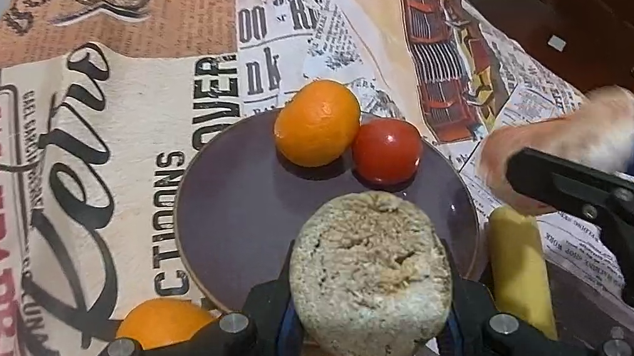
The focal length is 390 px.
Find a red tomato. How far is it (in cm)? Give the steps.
Position in the image: (386, 146)
Opposite edges: (352, 152), (421, 152)
Span in the image = 421 - 352 = 69 px
Real span ≈ 4.7 cm
Distance = focal length × real span / span in the image = 390 × 4.7 / 69 = 26.6 cm
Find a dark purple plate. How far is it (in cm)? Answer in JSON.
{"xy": [243, 202], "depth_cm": 24.1}
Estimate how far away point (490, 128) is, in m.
0.33
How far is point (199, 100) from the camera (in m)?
0.31
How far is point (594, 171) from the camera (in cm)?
11.7
